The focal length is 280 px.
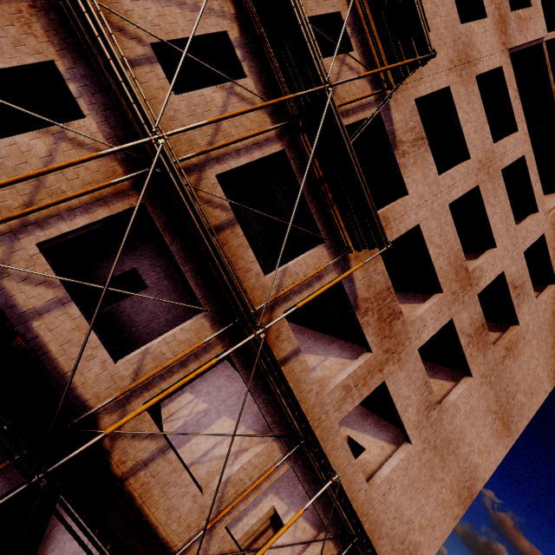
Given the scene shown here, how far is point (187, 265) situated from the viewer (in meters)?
6.68

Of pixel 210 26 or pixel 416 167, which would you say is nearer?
pixel 210 26

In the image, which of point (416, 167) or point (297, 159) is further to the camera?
point (416, 167)

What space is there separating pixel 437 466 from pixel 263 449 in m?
7.55

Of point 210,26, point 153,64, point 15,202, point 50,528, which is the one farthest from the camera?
point 50,528

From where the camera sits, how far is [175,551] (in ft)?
21.7

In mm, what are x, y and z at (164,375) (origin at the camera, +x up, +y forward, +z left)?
(-2277, 6477, 2641)

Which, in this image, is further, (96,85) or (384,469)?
(384,469)

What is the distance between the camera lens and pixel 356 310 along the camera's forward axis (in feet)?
29.0

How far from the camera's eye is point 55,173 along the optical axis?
559cm

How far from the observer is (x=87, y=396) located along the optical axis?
5848 millimetres

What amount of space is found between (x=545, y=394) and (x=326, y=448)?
13167 mm

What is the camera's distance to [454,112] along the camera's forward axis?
1095cm

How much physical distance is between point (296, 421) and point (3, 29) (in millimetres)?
10381

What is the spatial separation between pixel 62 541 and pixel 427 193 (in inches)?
637

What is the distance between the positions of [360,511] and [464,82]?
53.0ft

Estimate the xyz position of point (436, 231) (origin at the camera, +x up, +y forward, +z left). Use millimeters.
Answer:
(1710, 10422, -5976)

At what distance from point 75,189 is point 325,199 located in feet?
19.8

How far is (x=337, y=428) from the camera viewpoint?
858 cm

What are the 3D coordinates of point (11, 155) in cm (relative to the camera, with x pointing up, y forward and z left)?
(233, 531, 508)

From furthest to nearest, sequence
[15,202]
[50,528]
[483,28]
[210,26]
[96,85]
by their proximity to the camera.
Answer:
[483,28] > [50,528] > [210,26] > [96,85] > [15,202]

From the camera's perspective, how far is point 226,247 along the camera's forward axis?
707 cm

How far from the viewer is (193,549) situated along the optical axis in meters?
6.79
